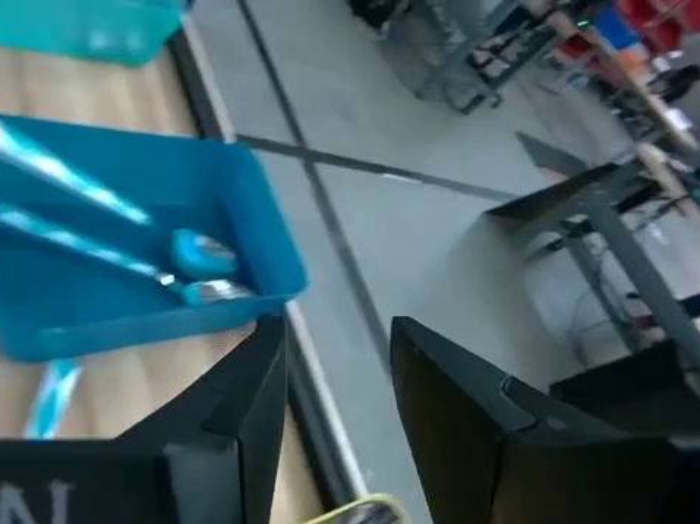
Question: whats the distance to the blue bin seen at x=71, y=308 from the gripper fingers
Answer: approximately 23.7 centimetres

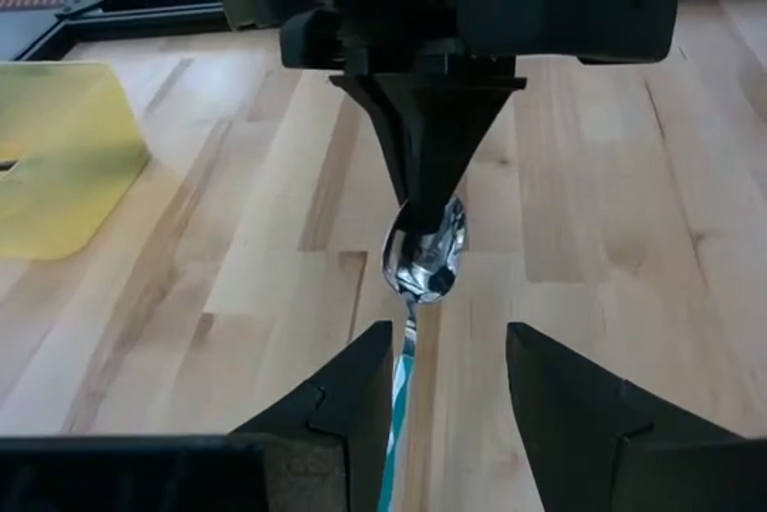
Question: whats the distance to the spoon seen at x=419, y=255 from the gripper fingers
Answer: approximately 10.6 centimetres

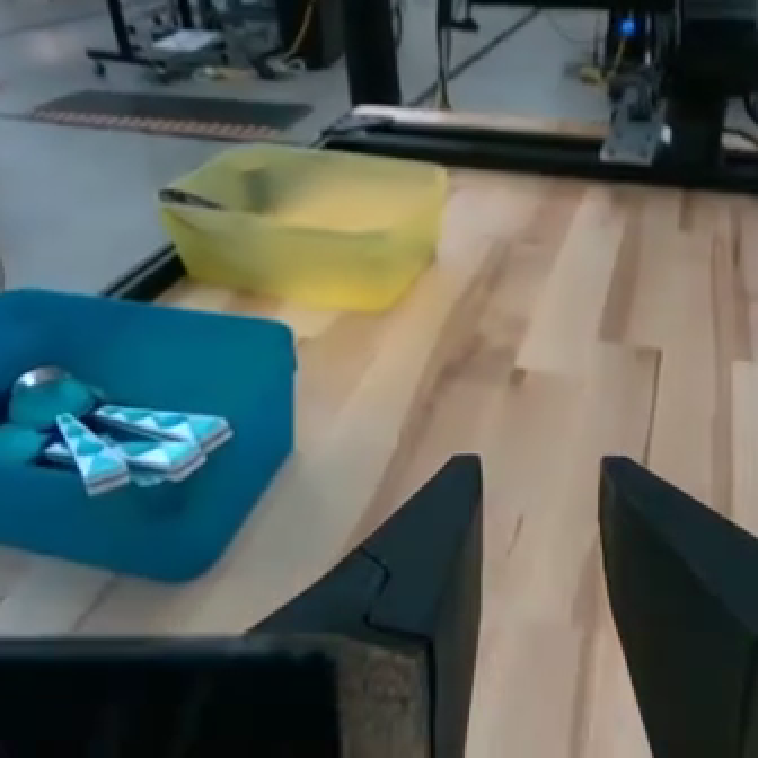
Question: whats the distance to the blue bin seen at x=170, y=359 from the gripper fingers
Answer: approximately 34.1 centimetres

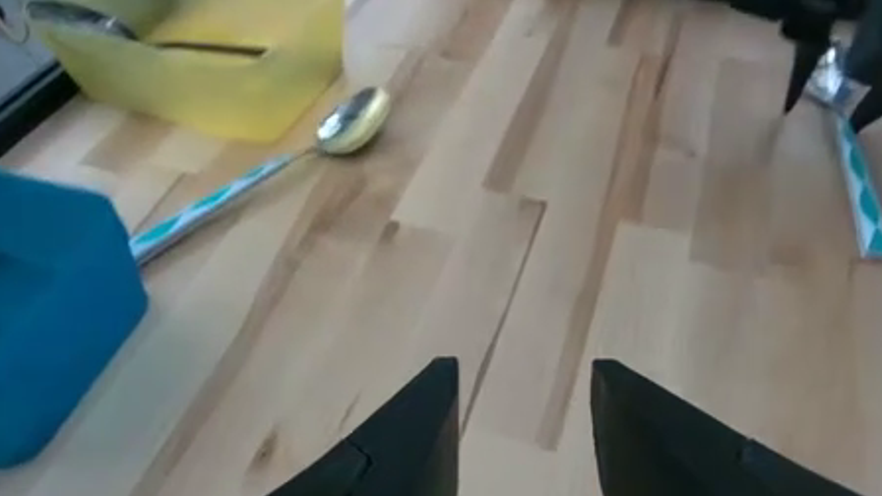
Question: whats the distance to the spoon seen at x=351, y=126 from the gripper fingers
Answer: approximately 33.9 centimetres

